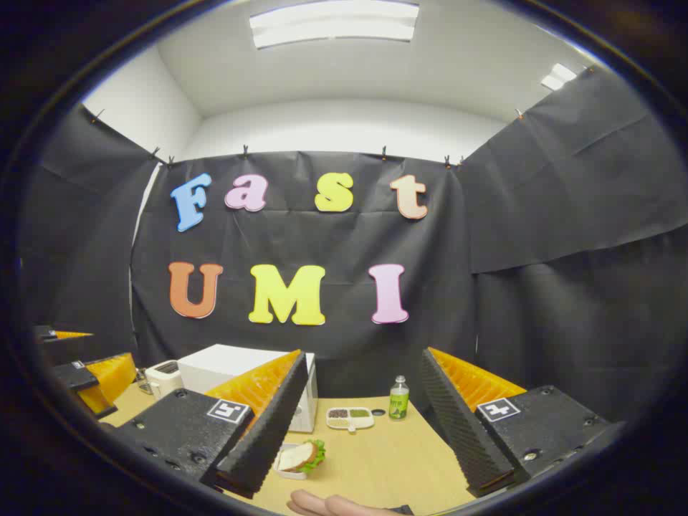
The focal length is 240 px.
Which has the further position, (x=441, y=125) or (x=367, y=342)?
(x=441, y=125)

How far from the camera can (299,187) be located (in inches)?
43.27

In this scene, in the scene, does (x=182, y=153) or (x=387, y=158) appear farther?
(x=182, y=153)

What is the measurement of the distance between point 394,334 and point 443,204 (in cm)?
75.7

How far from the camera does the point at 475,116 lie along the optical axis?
192.0cm

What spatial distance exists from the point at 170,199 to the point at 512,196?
1689 millimetres

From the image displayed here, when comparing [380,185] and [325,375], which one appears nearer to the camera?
[325,375]

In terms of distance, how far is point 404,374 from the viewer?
0.873 meters

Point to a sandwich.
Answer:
(303, 454)

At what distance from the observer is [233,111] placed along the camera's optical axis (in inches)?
66.29

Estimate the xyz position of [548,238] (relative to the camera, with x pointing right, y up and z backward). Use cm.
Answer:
(69.6, 8.2, -54.8)

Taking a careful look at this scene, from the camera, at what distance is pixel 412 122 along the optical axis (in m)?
1.777

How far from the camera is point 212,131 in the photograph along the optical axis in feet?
5.220

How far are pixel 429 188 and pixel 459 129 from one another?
1.500 metres

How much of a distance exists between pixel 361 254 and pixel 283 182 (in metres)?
0.583

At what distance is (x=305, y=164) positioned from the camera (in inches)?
44.92

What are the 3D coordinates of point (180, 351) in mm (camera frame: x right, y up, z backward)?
(-784, -494, -797)

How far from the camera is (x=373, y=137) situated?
5.486ft
